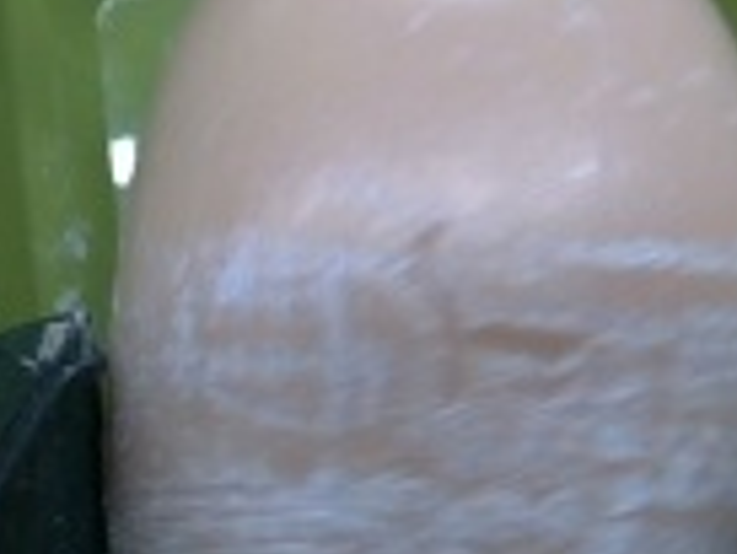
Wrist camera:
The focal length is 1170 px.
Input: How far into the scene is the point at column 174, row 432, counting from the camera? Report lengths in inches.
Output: It's roughly 3.0 in from the lens.
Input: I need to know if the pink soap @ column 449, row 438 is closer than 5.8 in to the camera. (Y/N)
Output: Y
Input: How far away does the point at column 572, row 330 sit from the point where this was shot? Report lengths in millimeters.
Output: Maybe 73 mm.
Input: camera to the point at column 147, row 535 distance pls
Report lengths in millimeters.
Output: Roughly 79 mm.
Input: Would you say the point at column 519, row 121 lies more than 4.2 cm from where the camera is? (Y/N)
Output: Y
